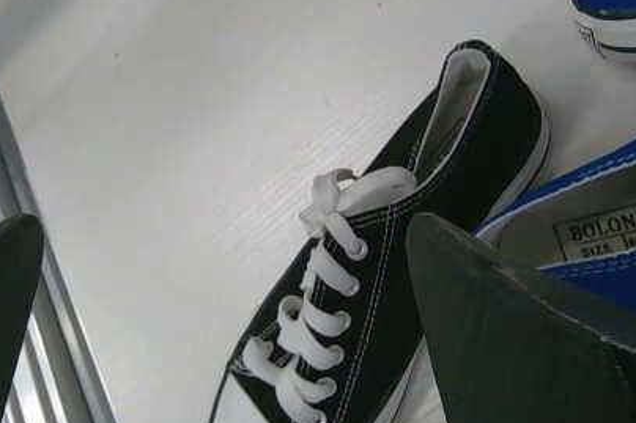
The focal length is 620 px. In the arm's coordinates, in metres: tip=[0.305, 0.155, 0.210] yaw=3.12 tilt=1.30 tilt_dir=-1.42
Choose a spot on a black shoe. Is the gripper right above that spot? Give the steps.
Black shoe: pixel (395, 283)
Going straight down, the gripper lands at: (440, 311)
Gap right in the image ≈ -0.005 m
Gap up in the image ≈ 0.008 m
Image right, in the arm's axes = (cos(yaw), sin(yaw)) = (cos(3.12), sin(3.12)) = (-1.000, 0.022)
Image up, in the arm's axes = (-sin(yaw), cos(yaw)) = (-0.022, -1.000)
Move = gap right * image right + gap up * image up = -0.005 * (-1.000, 0.022) + 0.008 * (-0.022, -1.000) = (0.005, -0.008) m
Target = tip + move = (0.305, 0.155) + (0.005, -0.008) = (0.310, 0.147) m
Distance to move = sqrt(0.005^2 + (-0.008)^2) = 0.009 m
Lined up (within 0.02 m)? 0.009 < 0.02, so yes
